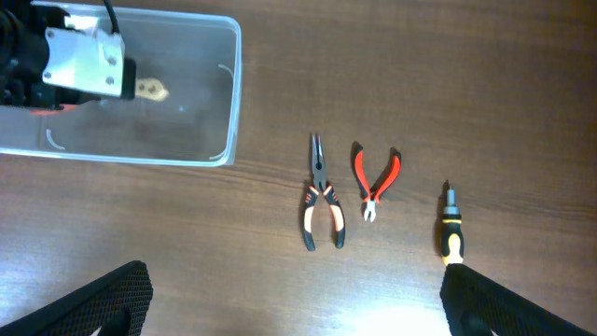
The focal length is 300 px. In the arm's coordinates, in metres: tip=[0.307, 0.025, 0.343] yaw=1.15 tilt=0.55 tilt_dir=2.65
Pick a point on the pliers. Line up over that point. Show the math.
Pliers: at (322, 185)
Spot straight below the gripper: (286, 219)
Offset right in the image ≈ 0.052 m
Offset up in the image ≈ 0.051 m
Image right, in the arm's axes = (cos(yaw), sin(yaw)) = (cos(1.15), sin(1.15)) = (0.408, 0.913)
Image up, in the arm's axes = (-sin(yaw), cos(yaw)) = (-0.913, 0.408)
Move = offset right × image right + offset up × image up = 0.052 × (0.408, 0.913) + 0.051 × (-0.913, 0.408) = (-0.025, 0.068) m
New position = tip + move = (0.307, 0.025) + (-0.025, 0.068) = (0.282, 0.093) m
Distance to move = √((-0.025)² + 0.068²) = 0.072 m
Lined up to begin with (within 0.02 m)? 0.072 ≥ 0.02, so no
